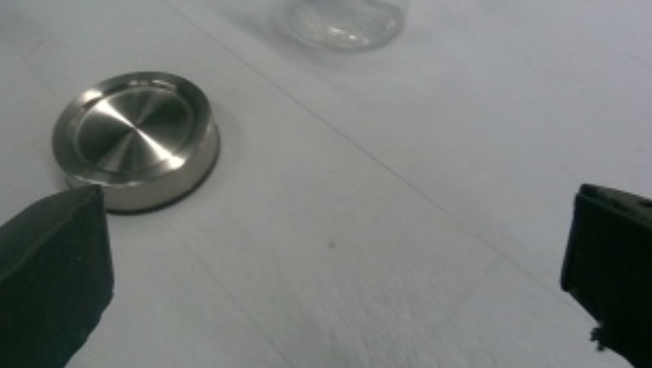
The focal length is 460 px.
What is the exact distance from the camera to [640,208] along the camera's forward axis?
0.260ft

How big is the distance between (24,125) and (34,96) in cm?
2.2

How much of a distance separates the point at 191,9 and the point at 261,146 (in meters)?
0.13

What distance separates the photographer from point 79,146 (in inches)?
7.60

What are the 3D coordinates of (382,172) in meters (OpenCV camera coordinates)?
(0.026, -0.005, 0.216)

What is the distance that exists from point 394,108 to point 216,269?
0.12 meters

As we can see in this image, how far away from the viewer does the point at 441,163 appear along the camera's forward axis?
0.22 metres

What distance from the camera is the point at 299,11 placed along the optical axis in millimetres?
264

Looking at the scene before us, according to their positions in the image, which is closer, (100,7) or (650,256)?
(650,256)

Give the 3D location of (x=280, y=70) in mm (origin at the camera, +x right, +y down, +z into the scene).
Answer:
(-26, -63, 255)

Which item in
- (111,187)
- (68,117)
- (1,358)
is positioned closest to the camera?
(1,358)

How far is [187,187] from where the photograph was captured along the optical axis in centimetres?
19.6

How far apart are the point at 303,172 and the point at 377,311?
7.2 centimetres

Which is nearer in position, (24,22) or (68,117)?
(68,117)

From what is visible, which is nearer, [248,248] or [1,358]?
[1,358]

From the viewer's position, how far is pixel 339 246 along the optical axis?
19.1 centimetres

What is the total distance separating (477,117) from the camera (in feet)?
0.79

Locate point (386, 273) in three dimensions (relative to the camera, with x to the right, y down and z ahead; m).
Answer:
(0.024, 0.036, 0.185)

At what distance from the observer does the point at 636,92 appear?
0.841ft

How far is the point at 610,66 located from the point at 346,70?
150 millimetres

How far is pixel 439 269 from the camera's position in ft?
0.61

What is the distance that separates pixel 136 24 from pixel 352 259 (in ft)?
0.66

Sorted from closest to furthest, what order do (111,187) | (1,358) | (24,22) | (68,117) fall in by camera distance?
1. (1,358)
2. (111,187)
3. (68,117)
4. (24,22)
